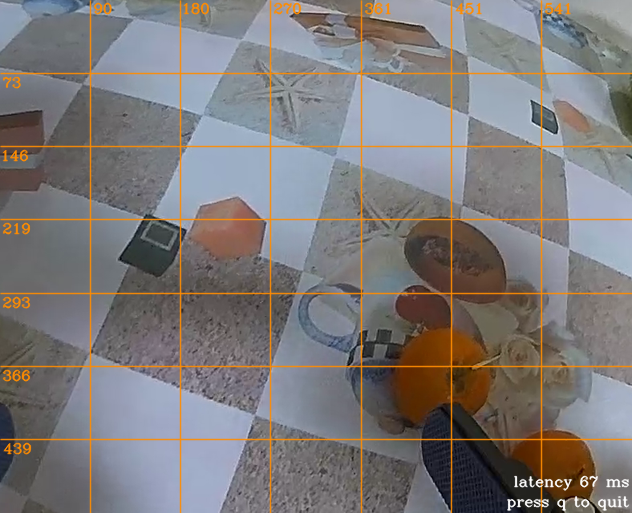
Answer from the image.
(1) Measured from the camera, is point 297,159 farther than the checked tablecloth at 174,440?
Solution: yes
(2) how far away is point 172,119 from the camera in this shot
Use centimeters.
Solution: around 22.3 centimetres
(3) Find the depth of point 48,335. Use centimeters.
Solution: around 16.7 centimetres
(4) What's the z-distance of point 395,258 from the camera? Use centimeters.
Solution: around 21.4 centimetres
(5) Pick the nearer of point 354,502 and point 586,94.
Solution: point 354,502
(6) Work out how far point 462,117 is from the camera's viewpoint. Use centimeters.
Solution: around 26.3 centimetres
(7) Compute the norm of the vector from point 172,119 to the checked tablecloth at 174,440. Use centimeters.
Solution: around 14.7 centimetres
